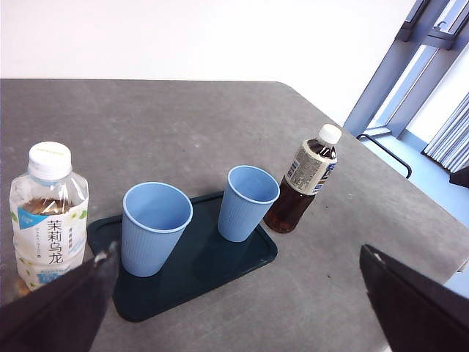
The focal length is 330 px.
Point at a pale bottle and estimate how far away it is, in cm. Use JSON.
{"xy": [47, 213], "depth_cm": 27.7}
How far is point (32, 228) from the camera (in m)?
0.28
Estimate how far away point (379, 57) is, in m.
1.56
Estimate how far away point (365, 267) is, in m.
0.12
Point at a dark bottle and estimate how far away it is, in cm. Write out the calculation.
Location: (304, 184)
Edges: (275, 231), (334, 126)
Size in pixels = sqrt((334 - 275)^2 + (231 - 126)^2) = 120 px
Actual size ≈ 21.3 cm
Depth = focal length * actual size / size in pixels = 330 * 21.3 / 120 = 58.6 cm
